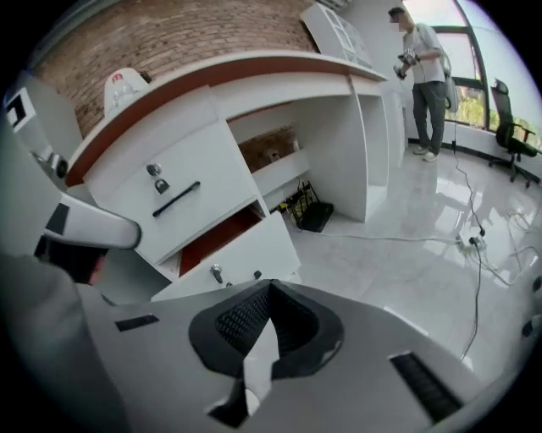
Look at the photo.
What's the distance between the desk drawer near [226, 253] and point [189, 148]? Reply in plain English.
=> The estimated distance from point [189, 148] to the desk drawer near [226, 253] is 19.9 cm.
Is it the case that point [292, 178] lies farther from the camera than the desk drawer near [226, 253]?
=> yes
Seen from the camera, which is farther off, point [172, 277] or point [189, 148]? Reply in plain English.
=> From the camera's viewpoint, the farther of point [172, 277] and point [189, 148] is point [172, 277].
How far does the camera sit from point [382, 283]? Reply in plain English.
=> The camera sees point [382, 283] at a depth of 38.3 cm.
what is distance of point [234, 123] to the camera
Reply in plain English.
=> Relative to the camera, point [234, 123] sits at a depth of 54.6 cm.
